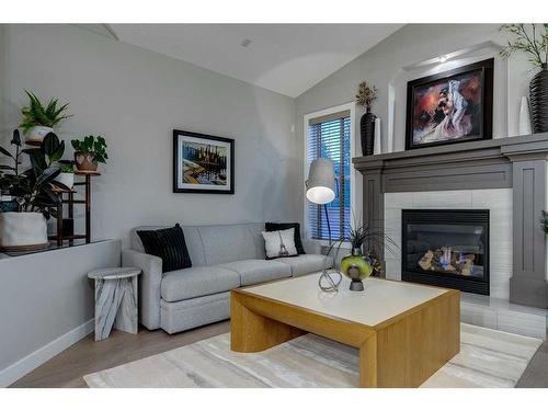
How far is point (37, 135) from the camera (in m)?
2.67
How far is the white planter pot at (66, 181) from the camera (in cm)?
276.6
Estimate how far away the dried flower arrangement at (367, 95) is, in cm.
429.7
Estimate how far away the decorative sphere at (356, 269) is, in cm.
239.6
